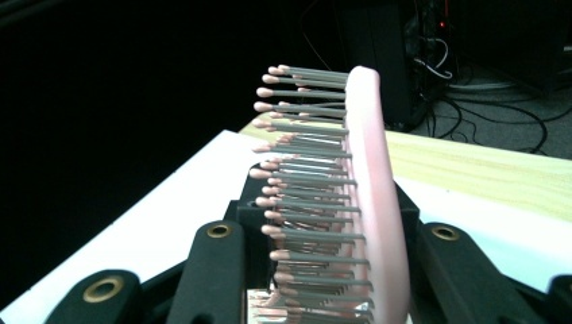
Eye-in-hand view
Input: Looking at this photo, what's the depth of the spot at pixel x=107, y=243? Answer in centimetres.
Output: 41.9 centimetres
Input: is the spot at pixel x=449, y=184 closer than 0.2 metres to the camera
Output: nope
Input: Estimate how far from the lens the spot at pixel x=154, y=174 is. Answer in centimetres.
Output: 101.9 centimetres
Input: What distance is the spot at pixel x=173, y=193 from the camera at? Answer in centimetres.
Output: 45.7 centimetres
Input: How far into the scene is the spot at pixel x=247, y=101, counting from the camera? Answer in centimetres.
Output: 118.5 centimetres
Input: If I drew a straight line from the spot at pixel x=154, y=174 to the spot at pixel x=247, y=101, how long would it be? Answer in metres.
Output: 0.451 metres
